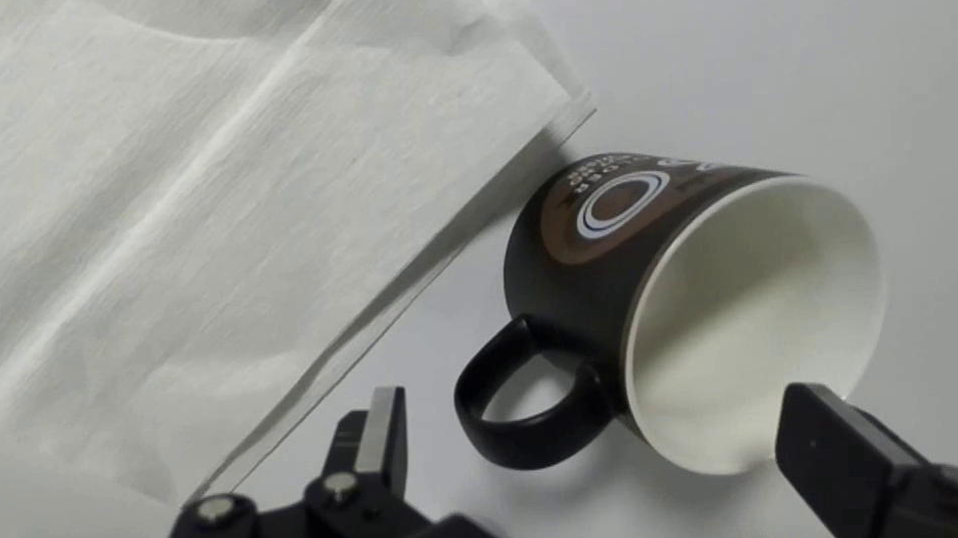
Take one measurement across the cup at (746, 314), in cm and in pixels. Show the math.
True size: about 12.0 cm
Opposite edges: (509, 309), (882, 318)
Size in pixels = sqrt((882 - 509)^2 + (318 - 309)^2) = 373 px
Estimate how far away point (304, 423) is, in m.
0.258
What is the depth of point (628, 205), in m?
0.203
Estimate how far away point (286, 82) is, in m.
0.213
